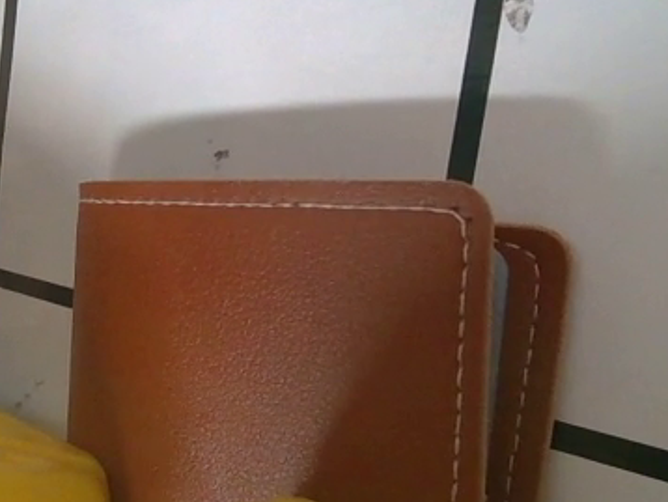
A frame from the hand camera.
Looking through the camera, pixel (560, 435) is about 4.0 inches away.
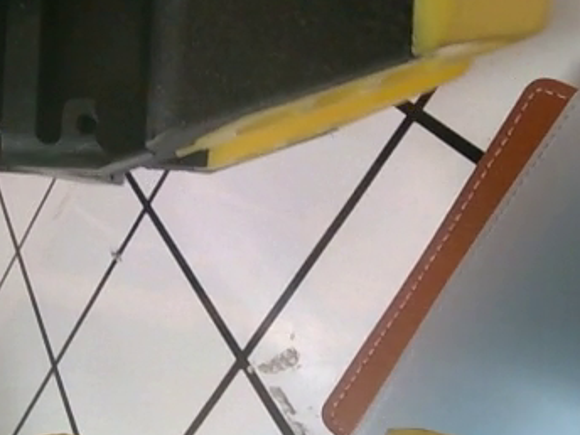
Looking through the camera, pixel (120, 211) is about 12.4 inches away.
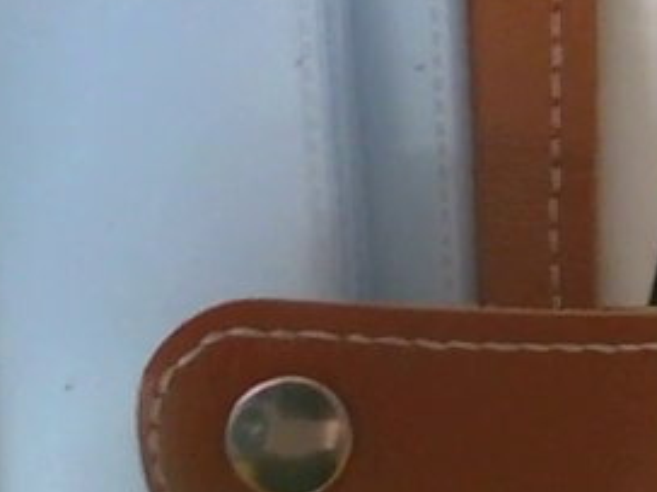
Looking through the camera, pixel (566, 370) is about 3.0 inches away.
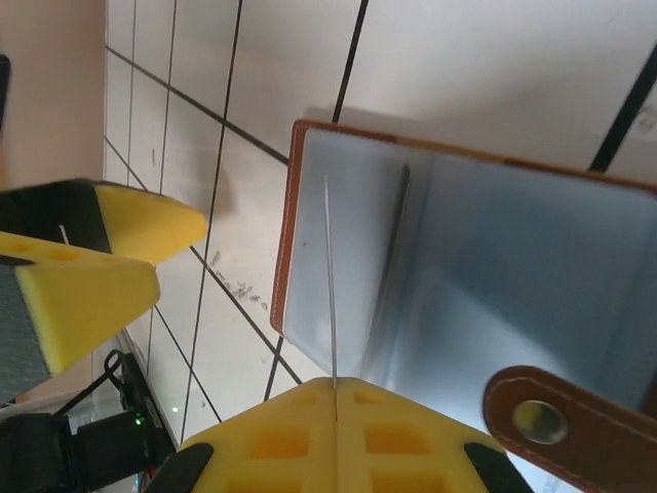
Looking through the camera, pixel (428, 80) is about 5.2 inches away.
